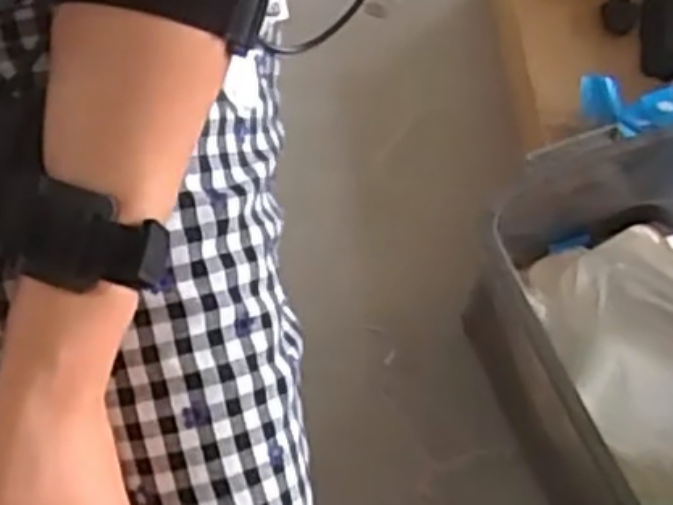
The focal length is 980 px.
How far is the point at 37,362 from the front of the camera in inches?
13.06

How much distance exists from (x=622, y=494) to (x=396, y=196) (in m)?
0.430

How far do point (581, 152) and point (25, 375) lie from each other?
0.627m

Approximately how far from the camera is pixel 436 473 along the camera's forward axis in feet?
2.881

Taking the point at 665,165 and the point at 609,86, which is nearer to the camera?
the point at 665,165

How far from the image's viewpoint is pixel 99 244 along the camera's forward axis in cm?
33.1

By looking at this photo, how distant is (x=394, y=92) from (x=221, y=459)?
0.725 metres

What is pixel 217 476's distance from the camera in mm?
396

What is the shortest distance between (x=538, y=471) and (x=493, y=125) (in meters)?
0.378

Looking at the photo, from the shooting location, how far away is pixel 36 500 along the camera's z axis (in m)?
0.329

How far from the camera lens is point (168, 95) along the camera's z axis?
1.112 ft

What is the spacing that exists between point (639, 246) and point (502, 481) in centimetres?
24.6

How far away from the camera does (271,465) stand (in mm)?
409

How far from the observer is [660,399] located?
32.25 inches

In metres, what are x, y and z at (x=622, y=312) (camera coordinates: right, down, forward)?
(0.249, 0.053, 0.870)

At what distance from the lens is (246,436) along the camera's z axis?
1.322 ft

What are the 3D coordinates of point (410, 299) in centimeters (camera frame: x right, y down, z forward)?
(7.1, 4.6, 95.2)

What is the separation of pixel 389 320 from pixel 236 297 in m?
0.539

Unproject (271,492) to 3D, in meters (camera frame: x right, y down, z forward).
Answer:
(-0.027, 0.101, 0.408)
